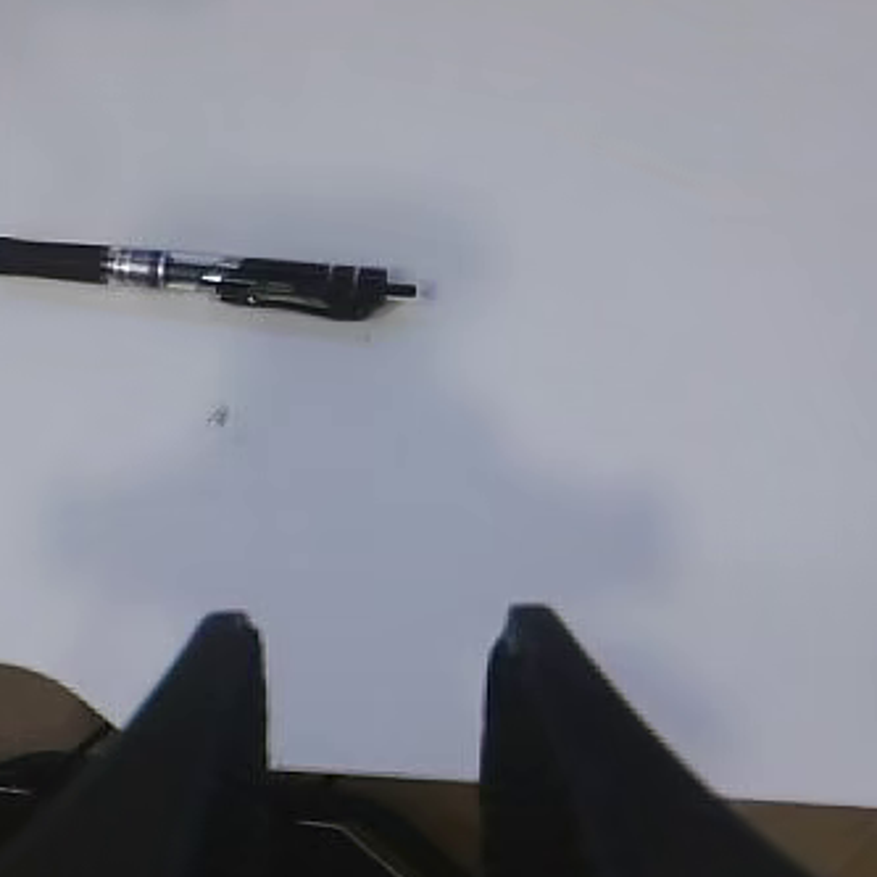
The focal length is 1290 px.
- How far forward, along the gripper's axis, is the black pen at pixel [341, 293] from the tips of the jaws? Use a full sentence.
- The axial distance from the jaws to the black pen at pixel [341, 293] is 24.9 centimeters.
